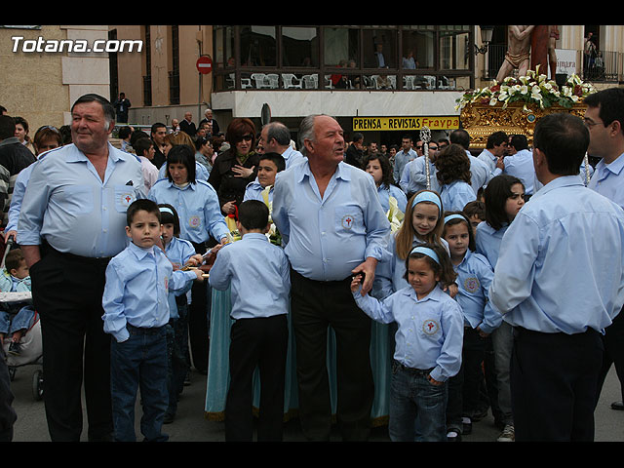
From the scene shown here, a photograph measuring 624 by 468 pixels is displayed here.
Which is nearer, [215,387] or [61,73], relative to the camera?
[215,387]

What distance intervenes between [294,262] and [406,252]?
2.54 ft

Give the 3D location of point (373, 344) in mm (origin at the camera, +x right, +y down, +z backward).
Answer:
(445, 796, -5434)

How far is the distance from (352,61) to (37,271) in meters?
24.2

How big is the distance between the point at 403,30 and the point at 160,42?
970 cm

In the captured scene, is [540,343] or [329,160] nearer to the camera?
[540,343]

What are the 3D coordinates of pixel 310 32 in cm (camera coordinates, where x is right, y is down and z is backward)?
(-5, -730, -2739)

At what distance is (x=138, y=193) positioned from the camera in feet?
16.7

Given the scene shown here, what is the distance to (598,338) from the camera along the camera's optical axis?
3707 millimetres

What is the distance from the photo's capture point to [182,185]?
21.5ft

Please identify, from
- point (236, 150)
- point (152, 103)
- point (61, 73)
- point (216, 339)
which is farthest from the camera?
point (152, 103)

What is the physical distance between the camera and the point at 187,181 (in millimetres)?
6566

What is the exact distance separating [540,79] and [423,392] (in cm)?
853

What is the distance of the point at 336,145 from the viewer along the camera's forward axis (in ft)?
16.1

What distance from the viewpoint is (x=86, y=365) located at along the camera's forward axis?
201 inches

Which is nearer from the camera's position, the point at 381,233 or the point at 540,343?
the point at 540,343

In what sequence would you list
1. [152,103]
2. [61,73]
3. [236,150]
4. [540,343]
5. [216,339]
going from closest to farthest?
[540,343], [216,339], [236,150], [61,73], [152,103]

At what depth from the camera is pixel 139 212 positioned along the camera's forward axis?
4.77 m

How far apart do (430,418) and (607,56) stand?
32770 mm

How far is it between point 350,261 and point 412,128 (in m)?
23.9

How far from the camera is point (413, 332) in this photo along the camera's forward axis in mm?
4641

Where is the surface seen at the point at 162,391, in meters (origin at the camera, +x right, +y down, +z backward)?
(-0.99, 1.04, -4.99)

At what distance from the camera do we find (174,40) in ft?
97.3
